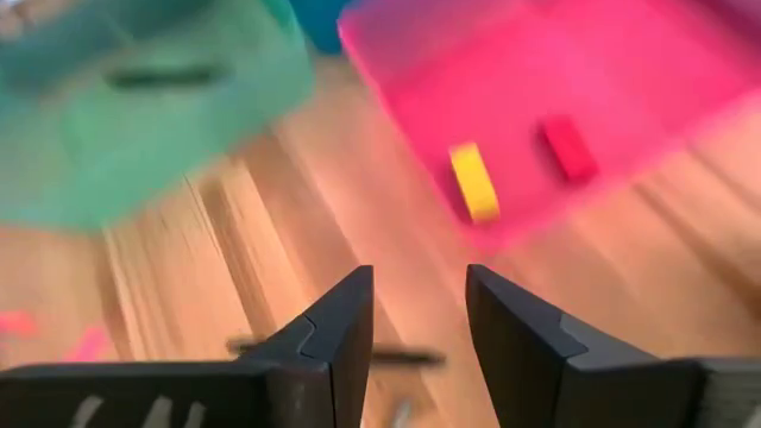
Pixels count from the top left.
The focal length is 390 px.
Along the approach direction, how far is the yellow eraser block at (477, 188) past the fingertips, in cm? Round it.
16
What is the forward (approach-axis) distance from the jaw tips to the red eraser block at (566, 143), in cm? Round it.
17
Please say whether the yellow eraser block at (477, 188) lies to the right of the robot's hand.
yes
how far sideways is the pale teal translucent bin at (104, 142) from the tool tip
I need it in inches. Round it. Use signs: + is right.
-11
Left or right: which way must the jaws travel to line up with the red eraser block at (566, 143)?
right
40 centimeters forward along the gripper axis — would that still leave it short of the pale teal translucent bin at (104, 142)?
no
